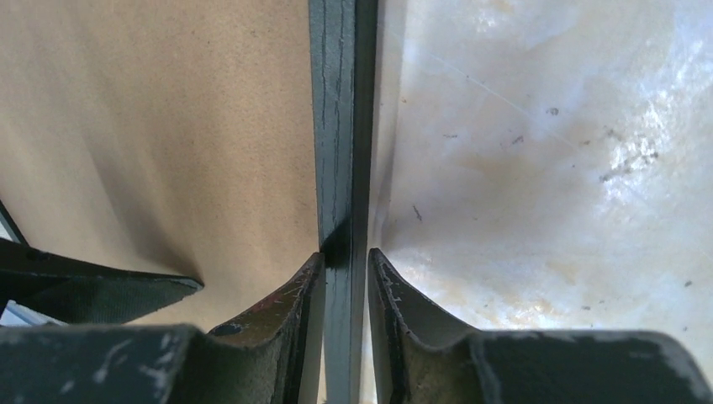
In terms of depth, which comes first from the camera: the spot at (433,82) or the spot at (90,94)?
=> spot at (433,82)
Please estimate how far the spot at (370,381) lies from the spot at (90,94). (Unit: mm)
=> 212
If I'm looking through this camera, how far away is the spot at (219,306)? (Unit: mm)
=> 240
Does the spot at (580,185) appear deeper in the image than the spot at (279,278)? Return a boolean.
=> False
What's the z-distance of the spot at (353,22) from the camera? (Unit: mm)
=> 102
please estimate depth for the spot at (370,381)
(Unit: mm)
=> 201
